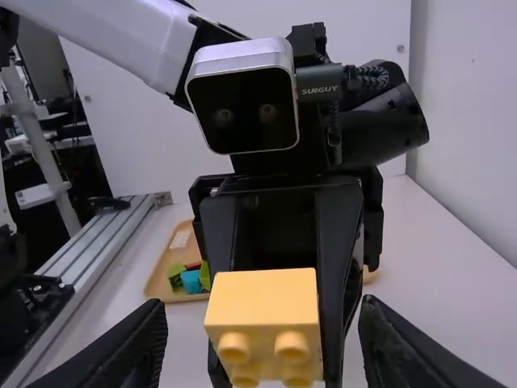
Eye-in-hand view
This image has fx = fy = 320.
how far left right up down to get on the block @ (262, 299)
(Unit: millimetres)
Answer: 0 right; 7 up
